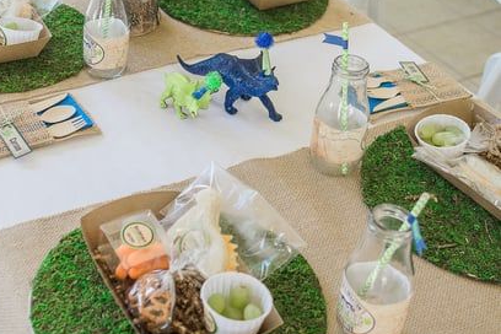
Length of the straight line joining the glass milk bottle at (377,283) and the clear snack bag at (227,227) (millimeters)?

188 mm.

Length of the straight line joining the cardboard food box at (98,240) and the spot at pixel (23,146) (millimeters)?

199 mm.

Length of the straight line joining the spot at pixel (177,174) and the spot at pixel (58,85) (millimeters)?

236 mm.

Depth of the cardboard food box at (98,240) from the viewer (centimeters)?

141.4 cm.

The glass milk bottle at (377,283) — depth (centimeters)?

133.1 cm.

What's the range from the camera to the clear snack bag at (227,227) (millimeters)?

1437 mm.

